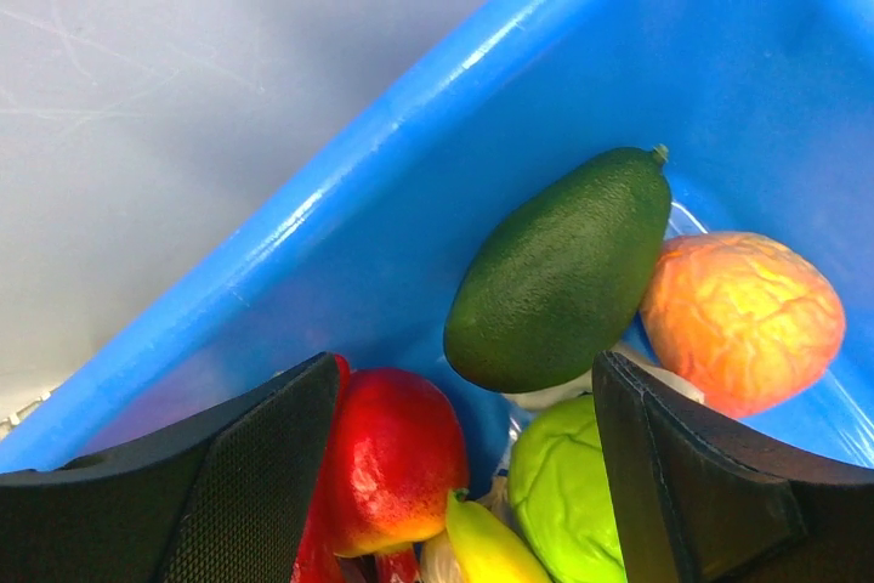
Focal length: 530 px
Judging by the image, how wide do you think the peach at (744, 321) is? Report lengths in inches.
about 2.4 in
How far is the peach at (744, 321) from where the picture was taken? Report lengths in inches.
about 6.2 in
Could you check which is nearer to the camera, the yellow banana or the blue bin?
the blue bin
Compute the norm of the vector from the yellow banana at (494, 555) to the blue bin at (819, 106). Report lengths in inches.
about 6.2 in
